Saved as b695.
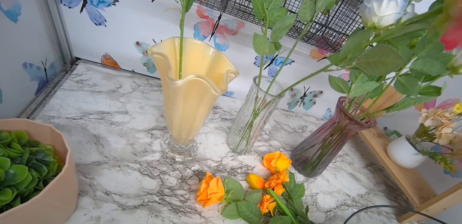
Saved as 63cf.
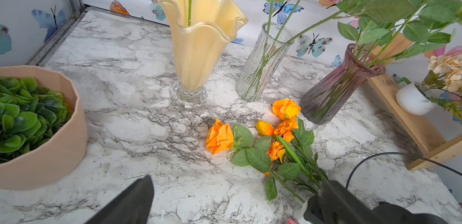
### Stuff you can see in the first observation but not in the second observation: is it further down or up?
up

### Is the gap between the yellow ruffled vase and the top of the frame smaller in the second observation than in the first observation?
yes

